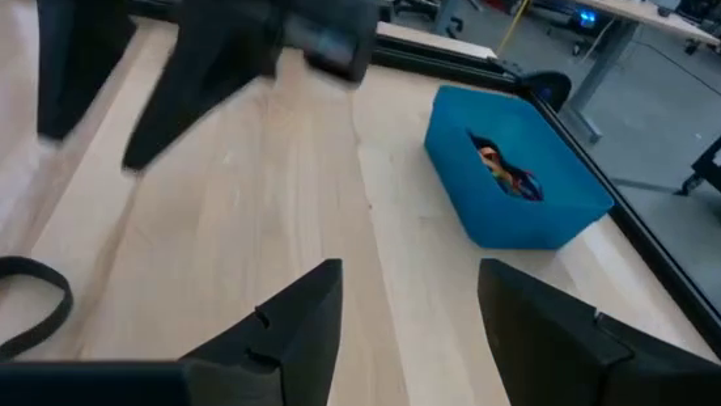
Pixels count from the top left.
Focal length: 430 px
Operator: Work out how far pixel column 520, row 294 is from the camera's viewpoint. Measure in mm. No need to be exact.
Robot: 80
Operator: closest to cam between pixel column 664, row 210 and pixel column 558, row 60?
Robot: pixel column 664, row 210
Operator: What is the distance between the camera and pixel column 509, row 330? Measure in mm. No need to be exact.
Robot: 85
